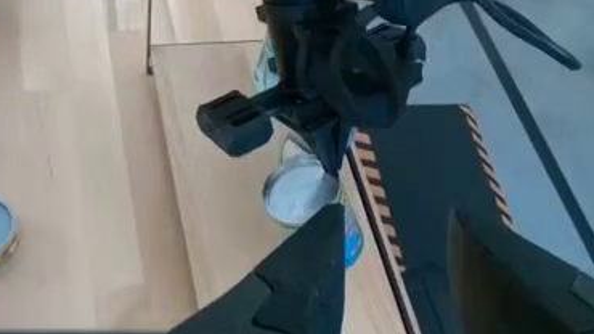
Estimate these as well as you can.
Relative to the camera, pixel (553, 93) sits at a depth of 212 cm.
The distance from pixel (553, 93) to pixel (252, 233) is 198 cm.
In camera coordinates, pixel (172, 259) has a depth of 56 cm.
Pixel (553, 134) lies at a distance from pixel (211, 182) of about 184 cm.
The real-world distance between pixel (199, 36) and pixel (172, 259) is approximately 30 cm.
